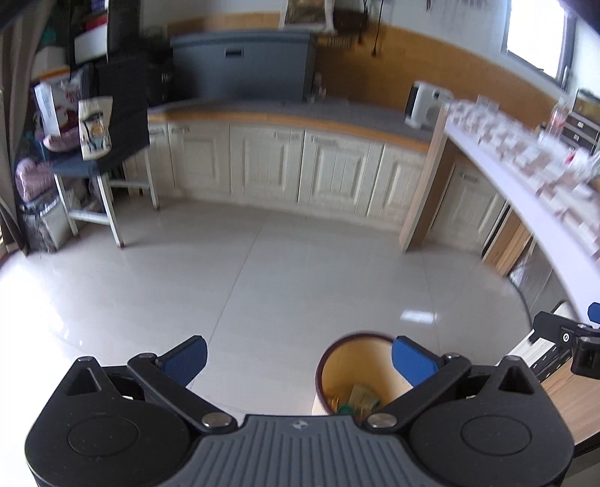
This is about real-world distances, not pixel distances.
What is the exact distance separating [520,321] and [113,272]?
1857mm

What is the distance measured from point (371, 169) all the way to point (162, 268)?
99.5cm

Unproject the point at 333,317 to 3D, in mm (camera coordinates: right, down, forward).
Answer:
(118, 153, 971)

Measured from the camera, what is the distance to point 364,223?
4.509 feet

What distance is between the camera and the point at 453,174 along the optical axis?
1.078 meters

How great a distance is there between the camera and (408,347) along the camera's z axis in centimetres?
12.2

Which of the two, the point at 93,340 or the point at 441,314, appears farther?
the point at 441,314

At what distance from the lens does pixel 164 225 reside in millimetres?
1260

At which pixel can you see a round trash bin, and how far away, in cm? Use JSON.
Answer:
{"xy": [350, 368], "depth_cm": 71.4}

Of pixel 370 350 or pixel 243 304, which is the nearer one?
pixel 370 350

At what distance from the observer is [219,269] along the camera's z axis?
108.8cm

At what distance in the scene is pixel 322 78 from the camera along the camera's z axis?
1.337 metres

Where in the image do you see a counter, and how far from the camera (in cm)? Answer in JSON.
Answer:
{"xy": [300, 124], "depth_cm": 105.6}

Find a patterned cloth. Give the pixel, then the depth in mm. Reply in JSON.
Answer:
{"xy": [525, 172], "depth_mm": 352}

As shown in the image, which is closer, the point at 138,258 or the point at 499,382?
the point at 499,382

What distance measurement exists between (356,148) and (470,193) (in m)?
0.590

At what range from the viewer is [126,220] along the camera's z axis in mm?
1276

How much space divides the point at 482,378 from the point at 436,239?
1440 millimetres

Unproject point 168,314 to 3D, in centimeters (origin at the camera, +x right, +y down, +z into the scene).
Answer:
(-46.4, 14.2, 90.9)

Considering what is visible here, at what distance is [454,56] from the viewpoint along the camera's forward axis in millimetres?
1071
